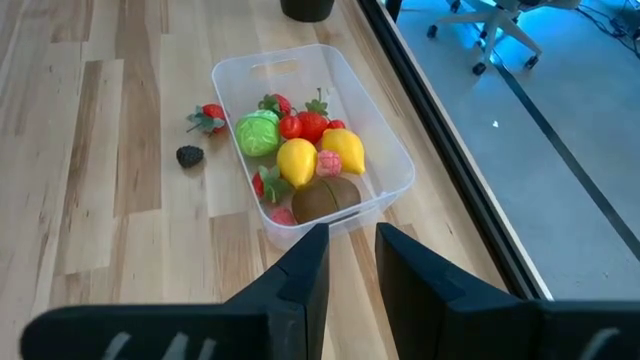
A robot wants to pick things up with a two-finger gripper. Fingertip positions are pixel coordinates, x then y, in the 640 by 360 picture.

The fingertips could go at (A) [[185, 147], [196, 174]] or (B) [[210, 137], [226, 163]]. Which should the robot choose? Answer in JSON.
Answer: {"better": "A", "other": "misses"}

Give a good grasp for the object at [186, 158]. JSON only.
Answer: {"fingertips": [[181, 140], [203, 179]]}

